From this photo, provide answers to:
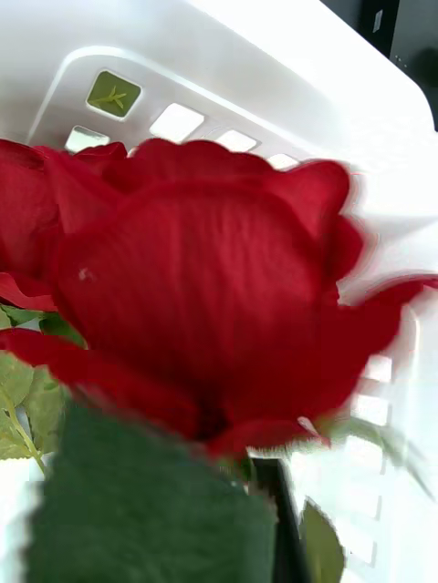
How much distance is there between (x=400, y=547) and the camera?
0.185 m

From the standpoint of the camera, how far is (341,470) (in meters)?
0.214

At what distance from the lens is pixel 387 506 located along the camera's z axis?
0.629 ft

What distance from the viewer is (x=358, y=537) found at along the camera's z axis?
0.655 ft

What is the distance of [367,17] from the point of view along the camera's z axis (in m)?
1.373

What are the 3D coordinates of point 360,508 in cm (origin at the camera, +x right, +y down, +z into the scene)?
(8.3, 12.3, 20.2)

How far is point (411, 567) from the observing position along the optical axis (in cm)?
18.0

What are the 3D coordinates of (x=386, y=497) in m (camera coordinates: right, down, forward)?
(0.094, 0.112, 0.193)

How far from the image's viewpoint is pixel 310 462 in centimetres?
23.1

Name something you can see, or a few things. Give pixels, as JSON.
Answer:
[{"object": "red flower", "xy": [202, 291]}]

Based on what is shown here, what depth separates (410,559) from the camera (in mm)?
182
